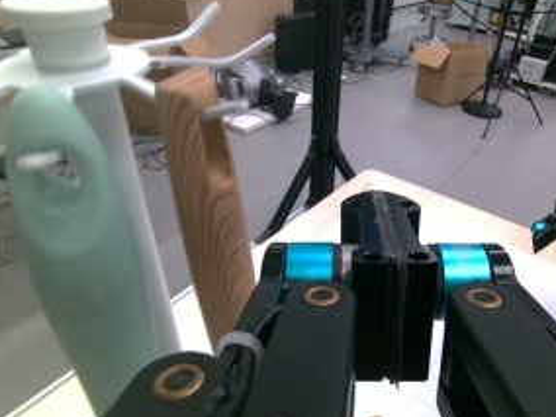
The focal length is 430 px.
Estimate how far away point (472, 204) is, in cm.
203.2
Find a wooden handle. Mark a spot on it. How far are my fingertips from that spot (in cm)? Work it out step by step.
Where the fingertips would meet: at (371, 234), depth ~ 11.4 cm
Wooden handle: at (200, 163), depth ~ 10.9 cm
Ahead = object depth - fingertip depth = 10.9 - 11.4 = -0.5 cm
Right of the fingertips ~ -4.4 cm
Down from the fingertips ~ -1.8 cm
Distance = sqrt(ahead**2 + right**2 + down**2) = sqrt((-0.5)**2 + (-4.4)**2 + (-1.8)**2) = 4.8 cm
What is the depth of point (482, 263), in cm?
8.5
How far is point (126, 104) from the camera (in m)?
2.313
